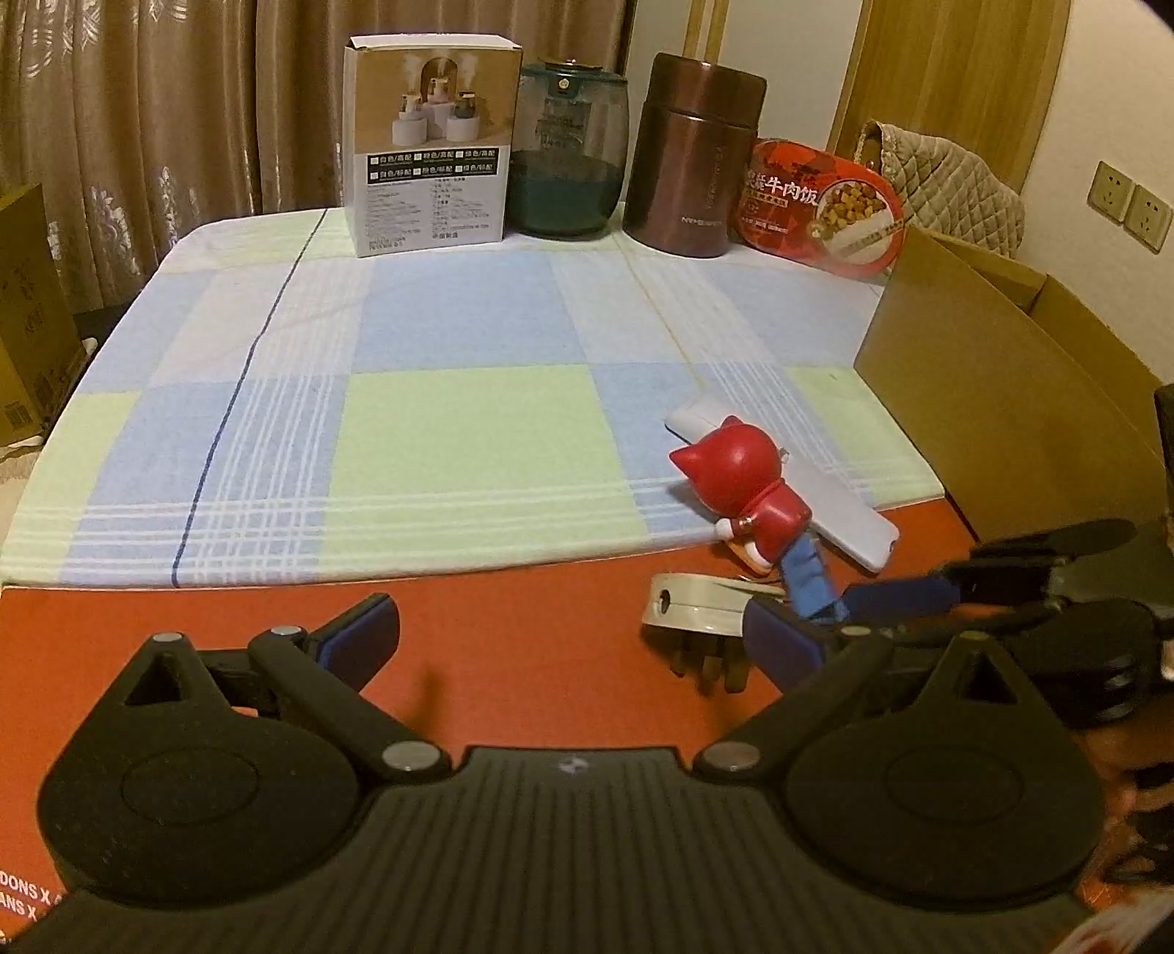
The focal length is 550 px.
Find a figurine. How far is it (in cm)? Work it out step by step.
Position in the image: (731, 468)
Edge pixels: (710, 432), (785, 551)
Apparent size = sqrt((785 - 710)^2 + (551 - 432)^2) = 141 px
Physical size ≈ 6.5 cm
Distance from the camera = focal length * physical size / apparent size = 550 * 6.5 / 141 = 25.4 cm
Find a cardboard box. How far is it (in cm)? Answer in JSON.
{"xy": [430, 104], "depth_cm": 34.3}
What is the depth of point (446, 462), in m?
0.268
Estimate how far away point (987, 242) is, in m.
0.638
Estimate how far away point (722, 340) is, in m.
0.387
